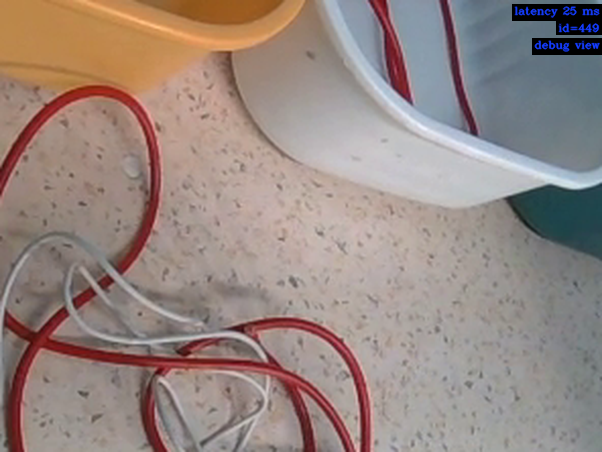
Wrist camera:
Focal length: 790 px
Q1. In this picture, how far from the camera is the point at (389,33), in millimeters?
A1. 358 mm

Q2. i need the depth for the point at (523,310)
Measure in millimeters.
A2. 377 mm

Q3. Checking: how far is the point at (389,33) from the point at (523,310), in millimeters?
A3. 139 mm

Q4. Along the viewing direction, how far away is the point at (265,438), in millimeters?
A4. 256 mm

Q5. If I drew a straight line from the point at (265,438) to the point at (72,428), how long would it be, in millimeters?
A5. 69 mm

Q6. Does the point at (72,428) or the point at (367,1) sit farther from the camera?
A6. the point at (367,1)

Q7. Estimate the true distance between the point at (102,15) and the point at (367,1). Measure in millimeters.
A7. 200 mm

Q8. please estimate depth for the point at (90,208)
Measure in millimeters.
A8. 238 mm

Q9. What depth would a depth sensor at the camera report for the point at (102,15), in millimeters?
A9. 183 mm

